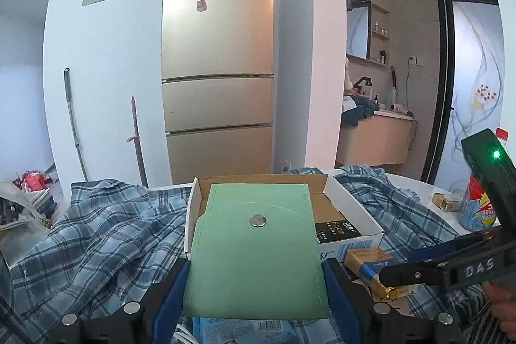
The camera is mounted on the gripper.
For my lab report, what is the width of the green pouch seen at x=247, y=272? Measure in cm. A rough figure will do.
7 cm.

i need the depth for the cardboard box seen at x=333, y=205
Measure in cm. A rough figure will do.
40 cm.

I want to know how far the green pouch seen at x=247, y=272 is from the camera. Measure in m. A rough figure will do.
0.11 m.

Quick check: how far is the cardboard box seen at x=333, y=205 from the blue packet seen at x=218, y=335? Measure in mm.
303 mm.

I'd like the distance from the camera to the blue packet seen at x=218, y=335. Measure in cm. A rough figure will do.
17 cm.

